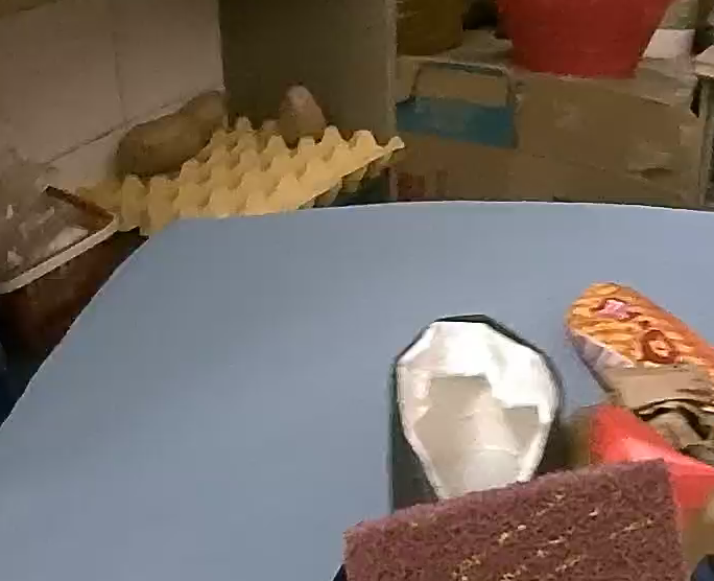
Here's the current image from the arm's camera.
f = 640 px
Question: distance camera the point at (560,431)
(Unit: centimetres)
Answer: 15.1

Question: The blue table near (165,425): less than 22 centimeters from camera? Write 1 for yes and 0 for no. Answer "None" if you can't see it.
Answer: 0

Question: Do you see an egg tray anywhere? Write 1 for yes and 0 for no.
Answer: 1

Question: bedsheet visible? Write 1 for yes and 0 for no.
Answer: 0

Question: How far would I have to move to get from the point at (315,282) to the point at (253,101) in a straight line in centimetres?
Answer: 57.3

